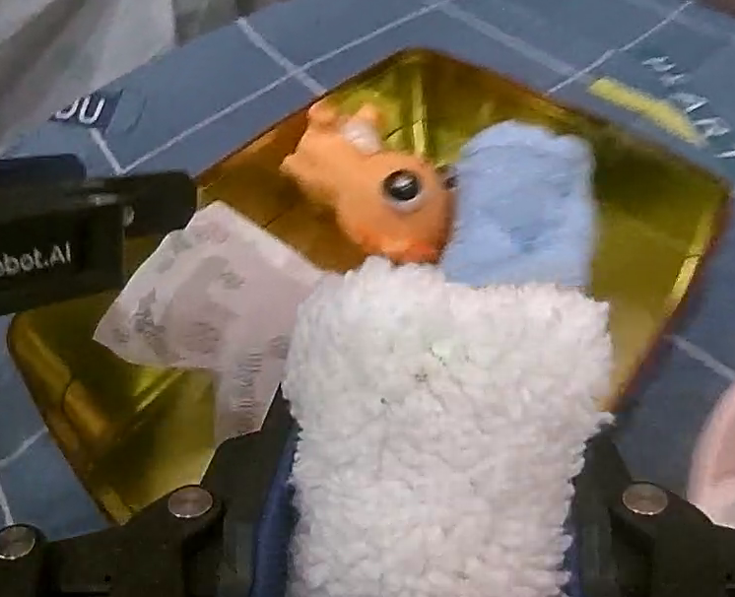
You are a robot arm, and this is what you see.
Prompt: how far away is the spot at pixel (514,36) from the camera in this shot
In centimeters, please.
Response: 37.3

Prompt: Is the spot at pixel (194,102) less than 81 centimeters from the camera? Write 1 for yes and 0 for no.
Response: 1

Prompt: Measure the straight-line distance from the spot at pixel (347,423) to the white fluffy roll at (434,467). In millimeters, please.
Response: 16

